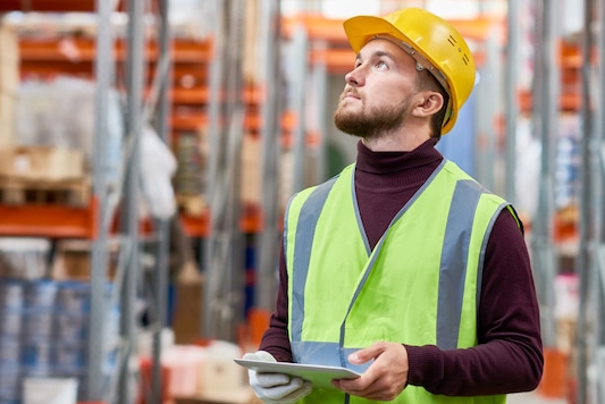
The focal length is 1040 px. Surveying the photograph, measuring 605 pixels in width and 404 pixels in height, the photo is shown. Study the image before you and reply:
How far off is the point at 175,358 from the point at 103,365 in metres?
2.34

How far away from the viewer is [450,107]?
2842mm

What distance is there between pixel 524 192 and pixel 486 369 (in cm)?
886

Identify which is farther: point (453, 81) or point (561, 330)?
point (561, 330)

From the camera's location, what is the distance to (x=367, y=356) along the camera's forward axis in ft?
7.51

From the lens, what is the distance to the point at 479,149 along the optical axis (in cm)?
1956

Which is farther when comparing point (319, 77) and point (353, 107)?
point (319, 77)

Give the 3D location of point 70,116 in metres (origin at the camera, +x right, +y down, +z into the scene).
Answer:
(-1.54, -0.57, 6.95)

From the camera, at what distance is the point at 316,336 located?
261cm

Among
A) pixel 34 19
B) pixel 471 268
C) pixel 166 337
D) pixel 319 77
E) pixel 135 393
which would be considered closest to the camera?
pixel 471 268

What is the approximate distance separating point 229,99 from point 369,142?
7.90 metres

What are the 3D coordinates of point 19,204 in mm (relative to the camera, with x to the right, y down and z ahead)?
(-1714, 17, 6333)

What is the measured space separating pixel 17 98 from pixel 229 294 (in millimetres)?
4412

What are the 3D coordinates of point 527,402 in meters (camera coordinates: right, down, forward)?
(2.05, 1.83, 9.47)

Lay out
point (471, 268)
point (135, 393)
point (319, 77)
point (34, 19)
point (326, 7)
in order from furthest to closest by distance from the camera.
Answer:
point (326, 7), point (319, 77), point (34, 19), point (135, 393), point (471, 268)

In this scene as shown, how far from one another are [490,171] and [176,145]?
736cm

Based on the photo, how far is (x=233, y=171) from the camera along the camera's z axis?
10735 mm

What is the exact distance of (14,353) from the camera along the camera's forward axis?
6600 millimetres

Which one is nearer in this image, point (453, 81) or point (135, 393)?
point (453, 81)

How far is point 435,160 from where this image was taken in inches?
107

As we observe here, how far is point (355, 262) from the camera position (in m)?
2.59

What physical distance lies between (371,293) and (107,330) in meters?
4.18

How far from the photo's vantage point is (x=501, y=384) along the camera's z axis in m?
2.46
